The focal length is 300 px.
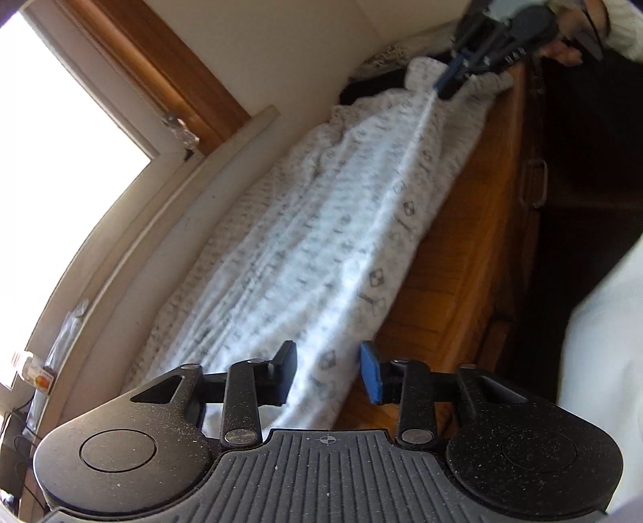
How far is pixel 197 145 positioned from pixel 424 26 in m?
0.72

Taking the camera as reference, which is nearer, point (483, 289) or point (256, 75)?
point (483, 289)

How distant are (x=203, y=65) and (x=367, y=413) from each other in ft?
1.86

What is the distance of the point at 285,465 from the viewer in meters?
0.05

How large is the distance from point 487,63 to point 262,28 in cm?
52.0

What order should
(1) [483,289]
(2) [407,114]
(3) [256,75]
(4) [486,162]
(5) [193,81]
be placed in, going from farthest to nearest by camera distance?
(3) [256,75] → (5) [193,81] → (2) [407,114] → (4) [486,162] → (1) [483,289]

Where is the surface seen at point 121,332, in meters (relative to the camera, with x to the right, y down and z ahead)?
(-0.319, 0.094, 0.376)

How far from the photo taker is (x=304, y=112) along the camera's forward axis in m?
0.57

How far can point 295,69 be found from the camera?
1.786ft

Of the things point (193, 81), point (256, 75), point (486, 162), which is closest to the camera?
point (486, 162)

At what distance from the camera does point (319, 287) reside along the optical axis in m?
0.23

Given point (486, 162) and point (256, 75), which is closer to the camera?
point (486, 162)

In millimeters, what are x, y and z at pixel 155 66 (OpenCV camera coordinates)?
(-294, -346, 356)

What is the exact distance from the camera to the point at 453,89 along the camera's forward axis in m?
0.24

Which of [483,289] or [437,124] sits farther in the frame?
[437,124]

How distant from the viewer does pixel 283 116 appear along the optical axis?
54.3 cm

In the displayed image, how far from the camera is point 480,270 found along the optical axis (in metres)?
0.18

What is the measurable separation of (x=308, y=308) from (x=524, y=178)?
25.6 cm

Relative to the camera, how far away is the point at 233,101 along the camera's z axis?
0.46 m

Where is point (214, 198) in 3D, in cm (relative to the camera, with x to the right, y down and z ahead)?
(-19.3, -12.3, 47.2)

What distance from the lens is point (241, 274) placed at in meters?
0.34

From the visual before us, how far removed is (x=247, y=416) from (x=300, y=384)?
0.372 feet

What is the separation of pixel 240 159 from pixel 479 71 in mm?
415
